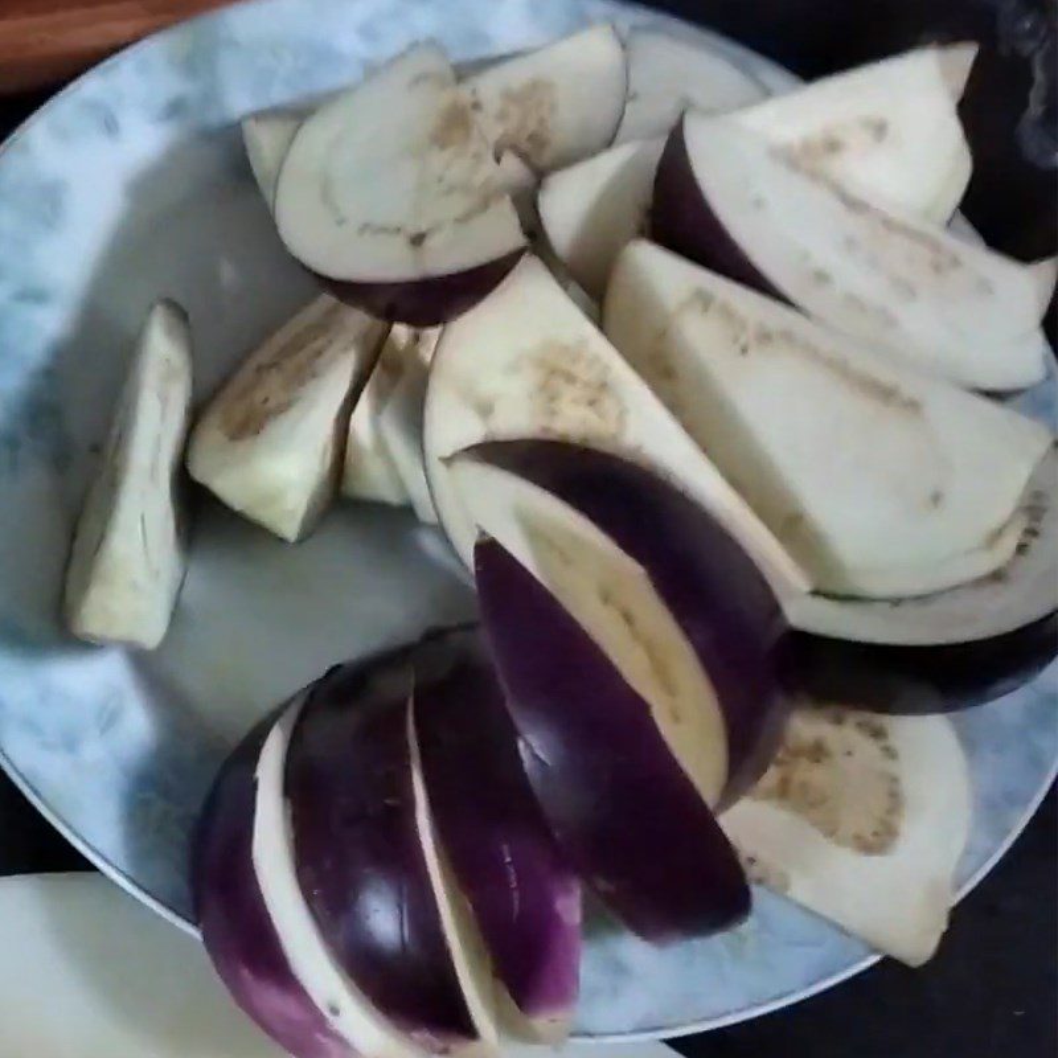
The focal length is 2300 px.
Q1. For my lab report, what is the width of the pale vegetable slice at plate edge seen at column 138, row 497 (cm)? Round it. Just the number.
A1. 2

Q2. How far is the thin eggplant slice seen at column 606, row 766 from me, looking through this camera (cm)? Round it. Just the number.
A2. 47

Q3. How much length does the pale vegetable slice at plate edge seen at column 138, row 497 have (cm)? Round it. Just the number.
A3. 8

Q4. Measure longest side of the thin eggplant slice seen at column 606, row 766. Report lengths in cm. Round it. Just the number.
A4. 9

